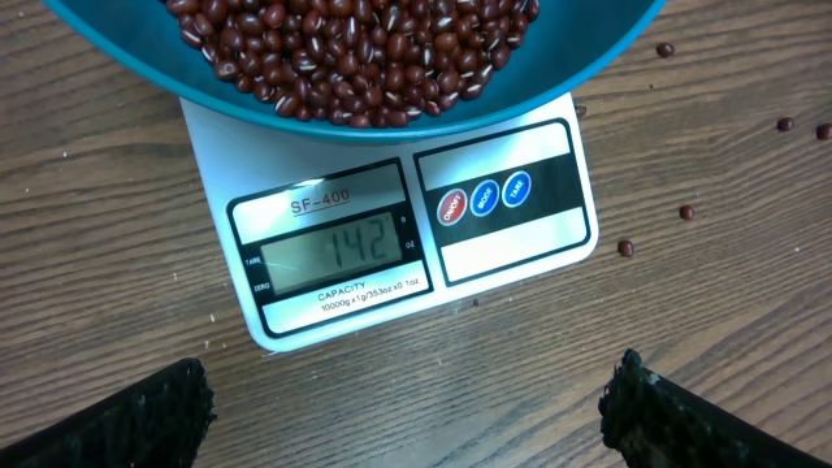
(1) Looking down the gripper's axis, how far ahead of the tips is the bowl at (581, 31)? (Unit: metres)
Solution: approx. 0.064 m
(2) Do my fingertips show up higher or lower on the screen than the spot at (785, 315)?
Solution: lower
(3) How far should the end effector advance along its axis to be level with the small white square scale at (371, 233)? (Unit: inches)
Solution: approx. 3.1 in
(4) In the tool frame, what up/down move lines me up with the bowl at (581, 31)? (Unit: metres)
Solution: up by 0.072 m
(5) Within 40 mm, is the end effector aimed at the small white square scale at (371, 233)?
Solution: yes
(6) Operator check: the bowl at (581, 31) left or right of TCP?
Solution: right
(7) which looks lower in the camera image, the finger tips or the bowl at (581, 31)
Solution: the finger tips
